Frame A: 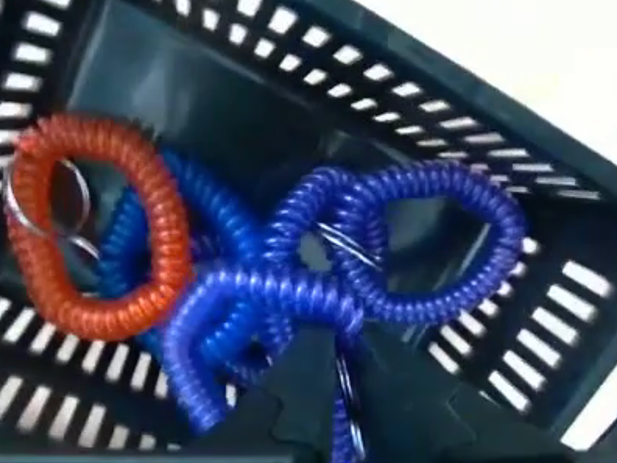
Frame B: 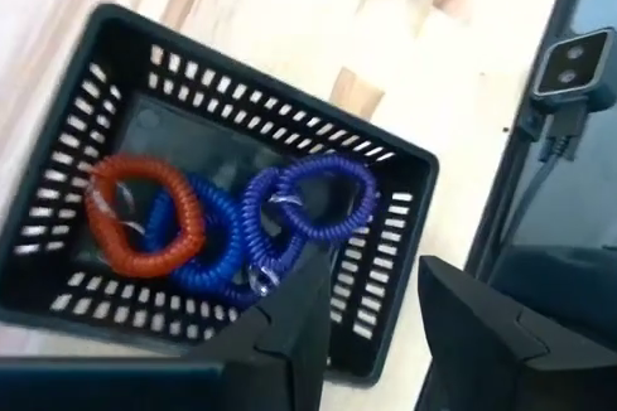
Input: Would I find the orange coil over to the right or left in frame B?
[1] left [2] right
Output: 1
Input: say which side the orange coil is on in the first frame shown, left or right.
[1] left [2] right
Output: 1
